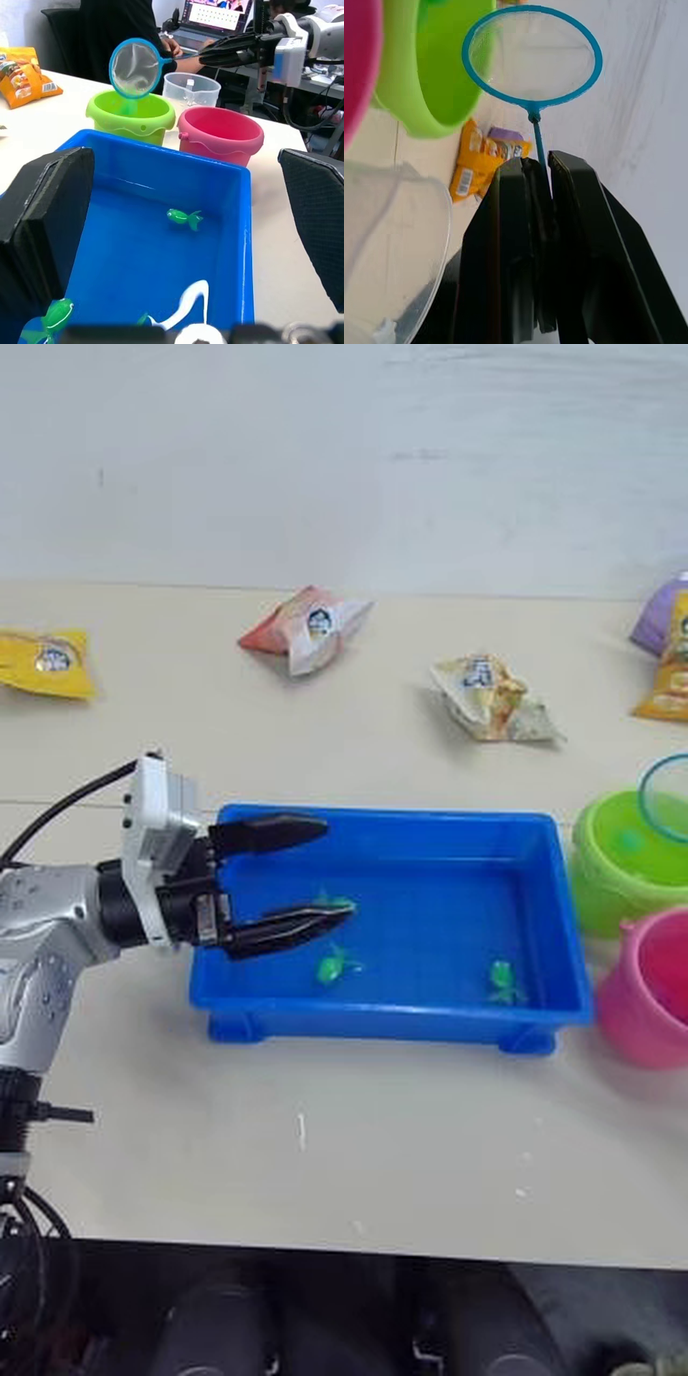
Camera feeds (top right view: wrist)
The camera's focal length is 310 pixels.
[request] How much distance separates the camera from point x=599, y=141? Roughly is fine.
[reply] 698 millimeters
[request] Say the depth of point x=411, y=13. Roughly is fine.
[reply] 141 millimeters
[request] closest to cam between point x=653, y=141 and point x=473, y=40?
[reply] Point x=473, y=40
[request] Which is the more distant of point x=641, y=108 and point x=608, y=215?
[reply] Point x=641, y=108
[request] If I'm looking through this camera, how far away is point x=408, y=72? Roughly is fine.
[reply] 155 millimeters
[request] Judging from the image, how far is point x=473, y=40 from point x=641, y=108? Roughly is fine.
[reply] 573 millimeters
